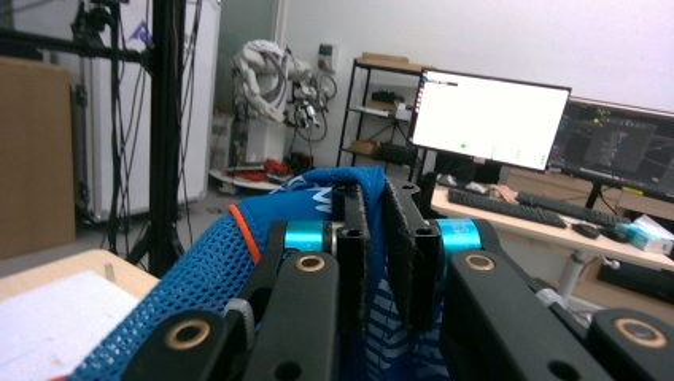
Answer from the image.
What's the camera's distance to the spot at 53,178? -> The spot at 53,178 lies at roughly 1.63 m from the camera.
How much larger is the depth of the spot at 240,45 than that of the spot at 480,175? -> From the viewpoint, the spot at 240,45 is farther than the spot at 480,175 by approximately 1.20 m.
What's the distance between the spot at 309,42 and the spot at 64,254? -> Taking depth into account, the spot at 309,42 and the spot at 64,254 are 2.75 m apart.
